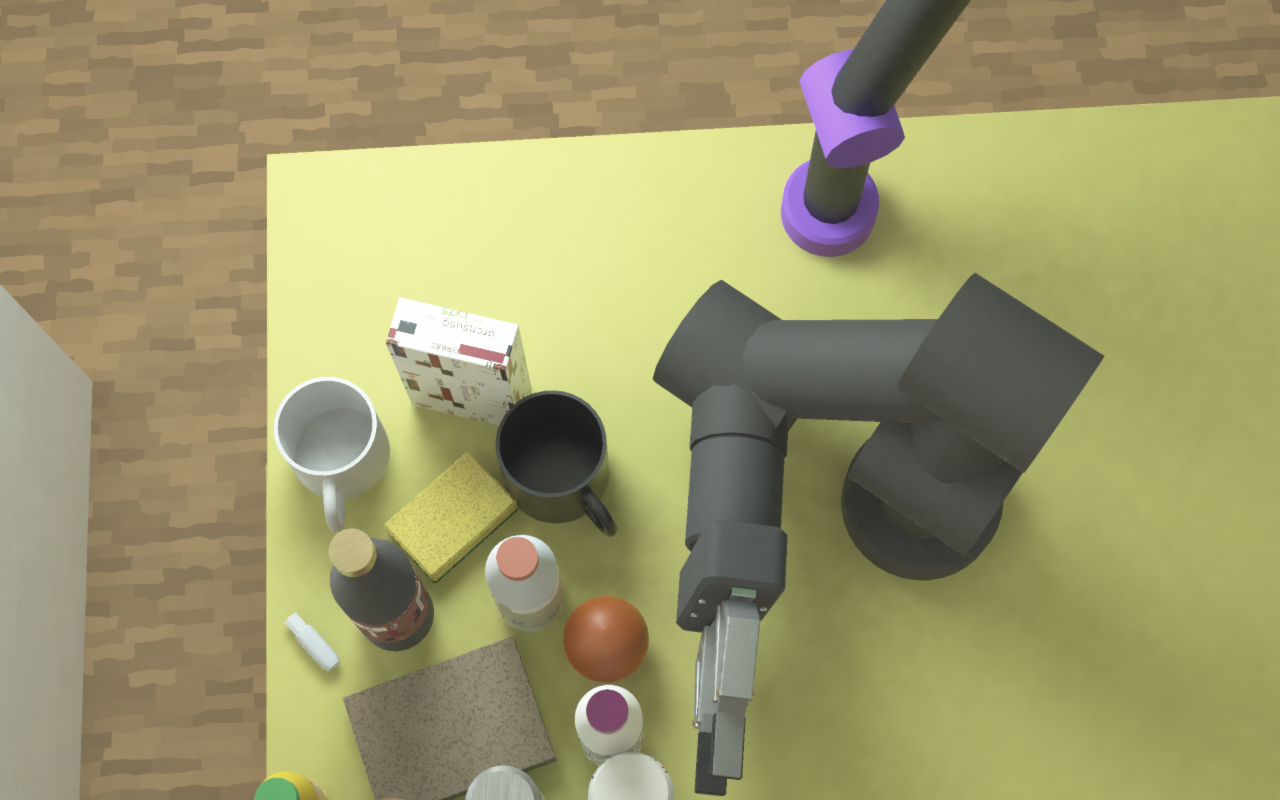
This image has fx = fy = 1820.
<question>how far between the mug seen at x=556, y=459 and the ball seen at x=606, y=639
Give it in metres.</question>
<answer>0.18</answer>
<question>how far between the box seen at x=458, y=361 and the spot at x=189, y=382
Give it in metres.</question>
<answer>0.89</answer>
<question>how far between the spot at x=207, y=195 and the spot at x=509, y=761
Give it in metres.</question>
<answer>1.07</answer>
